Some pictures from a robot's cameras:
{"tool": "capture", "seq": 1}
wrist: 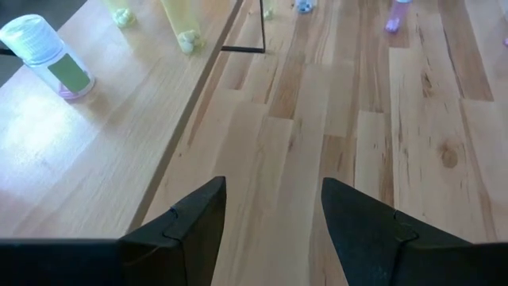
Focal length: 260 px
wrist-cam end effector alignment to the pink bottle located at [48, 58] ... Left: 167 millimeters / up: 51 millimeters.
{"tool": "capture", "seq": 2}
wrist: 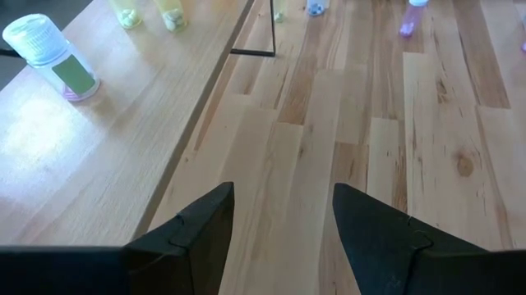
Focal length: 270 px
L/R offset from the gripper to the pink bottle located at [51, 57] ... Left: 166 millimeters.
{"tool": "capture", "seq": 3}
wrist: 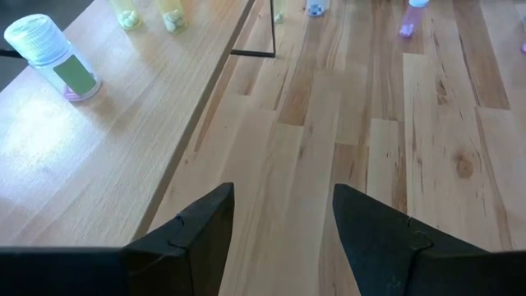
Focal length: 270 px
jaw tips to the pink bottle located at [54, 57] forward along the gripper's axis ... 108 millimeters.
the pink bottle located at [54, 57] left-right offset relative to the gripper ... Left: 166 millimeters.
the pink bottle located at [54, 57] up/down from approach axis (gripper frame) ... Up: 53 millimeters.
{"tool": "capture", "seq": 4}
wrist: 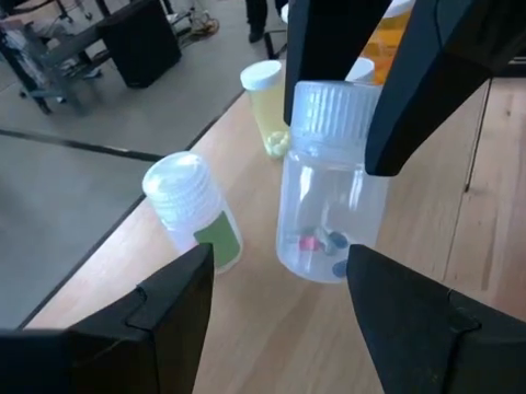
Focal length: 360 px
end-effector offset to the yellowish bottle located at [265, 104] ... Left: 3 millimeters / up: 35 millimeters / forward: 139 millimeters.
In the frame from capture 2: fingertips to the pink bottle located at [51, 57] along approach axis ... 107 millimeters.
